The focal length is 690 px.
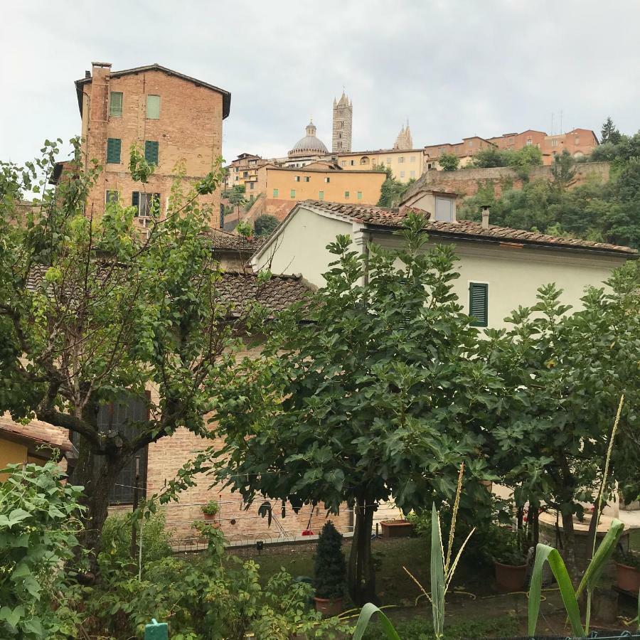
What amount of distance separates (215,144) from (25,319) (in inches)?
1271

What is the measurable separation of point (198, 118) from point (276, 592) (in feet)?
107

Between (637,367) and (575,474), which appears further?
(575,474)

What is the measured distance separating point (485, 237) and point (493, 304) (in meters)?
1.58

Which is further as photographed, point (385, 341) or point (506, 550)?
point (506, 550)

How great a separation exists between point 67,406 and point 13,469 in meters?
3.62

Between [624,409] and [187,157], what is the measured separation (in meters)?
33.0

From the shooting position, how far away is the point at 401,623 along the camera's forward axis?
8781 mm

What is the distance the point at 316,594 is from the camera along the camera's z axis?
982 cm

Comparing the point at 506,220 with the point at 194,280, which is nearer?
the point at 194,280

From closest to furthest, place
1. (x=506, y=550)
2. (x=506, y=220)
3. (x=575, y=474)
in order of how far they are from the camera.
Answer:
(x=575, y=474) < (x=506, y=550) < (x=506, y=220)

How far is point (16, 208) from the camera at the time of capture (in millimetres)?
7746

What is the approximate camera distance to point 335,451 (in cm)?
884

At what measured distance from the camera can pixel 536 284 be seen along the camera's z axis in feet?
53.9

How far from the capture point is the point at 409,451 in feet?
25.8

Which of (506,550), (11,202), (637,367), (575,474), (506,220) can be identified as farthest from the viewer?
(506,220)

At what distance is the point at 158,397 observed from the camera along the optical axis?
13.1 metres

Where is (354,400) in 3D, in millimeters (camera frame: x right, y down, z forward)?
(441, 1033, 8797)

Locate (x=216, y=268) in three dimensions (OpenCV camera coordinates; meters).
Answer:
(-1.21, -0.60, 8.01)

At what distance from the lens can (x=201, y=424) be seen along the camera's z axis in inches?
302

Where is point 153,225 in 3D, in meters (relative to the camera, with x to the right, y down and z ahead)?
(-1.84, -1.05, 7.63)

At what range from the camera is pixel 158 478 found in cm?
1309

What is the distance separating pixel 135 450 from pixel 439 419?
3.55m
